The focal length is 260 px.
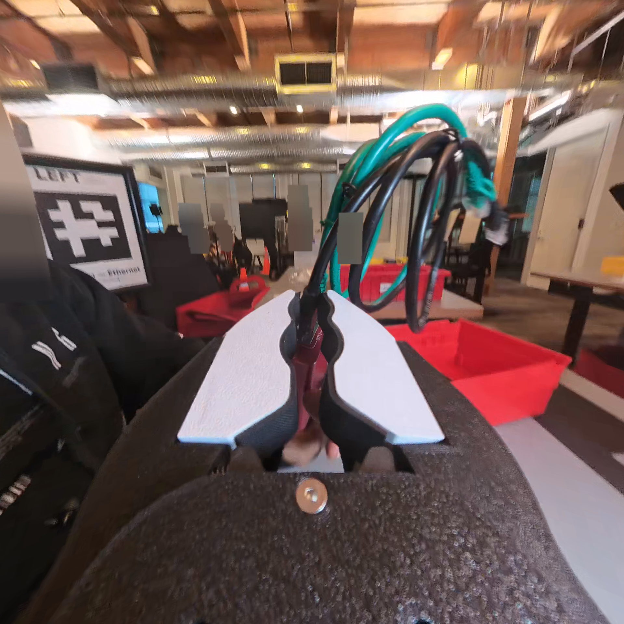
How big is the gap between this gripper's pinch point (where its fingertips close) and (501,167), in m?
5.065

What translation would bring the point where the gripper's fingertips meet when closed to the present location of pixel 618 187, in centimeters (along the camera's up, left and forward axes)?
(66.6, -166.3, 127.5)

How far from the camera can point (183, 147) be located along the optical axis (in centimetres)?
496.5

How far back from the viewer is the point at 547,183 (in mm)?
4665

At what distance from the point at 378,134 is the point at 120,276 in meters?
5.707

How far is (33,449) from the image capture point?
241 millimetres

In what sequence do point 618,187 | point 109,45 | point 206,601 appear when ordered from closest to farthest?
1. point 206,601
2. point 618,187
3. point 109,45

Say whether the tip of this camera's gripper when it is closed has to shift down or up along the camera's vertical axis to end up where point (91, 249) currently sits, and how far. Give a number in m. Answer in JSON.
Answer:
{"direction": "up", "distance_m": 0.138}

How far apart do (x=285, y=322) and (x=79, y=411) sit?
0.333m

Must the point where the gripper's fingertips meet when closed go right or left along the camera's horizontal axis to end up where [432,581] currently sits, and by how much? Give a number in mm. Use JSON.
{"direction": "right", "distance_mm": 19}

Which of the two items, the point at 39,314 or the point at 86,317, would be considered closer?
the point at 39,314

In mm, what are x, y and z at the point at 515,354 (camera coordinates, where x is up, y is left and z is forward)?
(-75, -365, 469)

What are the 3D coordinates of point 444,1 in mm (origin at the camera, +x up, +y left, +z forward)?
(2789, -1187, 2352)

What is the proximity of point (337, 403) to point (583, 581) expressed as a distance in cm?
34.3

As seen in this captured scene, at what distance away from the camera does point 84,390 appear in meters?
0.312

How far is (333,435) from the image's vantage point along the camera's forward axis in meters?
0.076

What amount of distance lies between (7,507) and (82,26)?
15.477 feet

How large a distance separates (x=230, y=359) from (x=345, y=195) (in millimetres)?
90

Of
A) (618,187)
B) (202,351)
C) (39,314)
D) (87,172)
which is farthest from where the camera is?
(618,187)

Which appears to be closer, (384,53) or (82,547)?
(82,547)

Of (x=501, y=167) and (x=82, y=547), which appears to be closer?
(x=82, y=547)

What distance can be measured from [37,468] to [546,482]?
545 millimetres

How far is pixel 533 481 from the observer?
31.5cm

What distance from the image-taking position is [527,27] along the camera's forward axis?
310.7 cm

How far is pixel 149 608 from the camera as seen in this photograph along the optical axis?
0.038 meters

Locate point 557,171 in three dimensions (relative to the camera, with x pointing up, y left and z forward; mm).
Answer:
(2407, -4210, 4483)

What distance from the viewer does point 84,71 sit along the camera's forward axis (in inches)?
114.46
